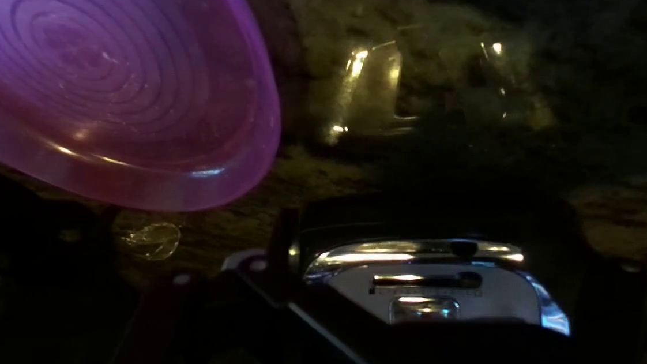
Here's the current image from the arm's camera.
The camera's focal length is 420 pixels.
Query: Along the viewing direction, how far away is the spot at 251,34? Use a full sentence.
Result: The spot at 251,34 has a depth from the camera of 0.144 meters.
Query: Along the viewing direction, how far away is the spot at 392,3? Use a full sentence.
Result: The spot at 392,3 has a depth from the camera of 0.154 meters.
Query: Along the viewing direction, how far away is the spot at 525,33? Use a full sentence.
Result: The spot at 525,33 has a depth from the camera of 0.157 meters.
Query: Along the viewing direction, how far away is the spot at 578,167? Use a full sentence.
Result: The spot at 578,167 has a depth from the camera of 0.214 meters.
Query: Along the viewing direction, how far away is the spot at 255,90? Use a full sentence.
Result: The spot at 255,90 has a depth from the camera of 0.177 meters.
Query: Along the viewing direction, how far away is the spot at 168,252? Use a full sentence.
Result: The spot at 168,252 has a depth from the camera of 0.331 meters.
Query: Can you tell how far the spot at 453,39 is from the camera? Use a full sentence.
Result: The camera sees the spot at 453,39 at a depth of 0.163 meters.
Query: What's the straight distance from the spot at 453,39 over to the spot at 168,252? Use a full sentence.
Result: In the real scene, the spot at 453,39 and the spot at 168,252 are separated by 0.264 meters, point to point.
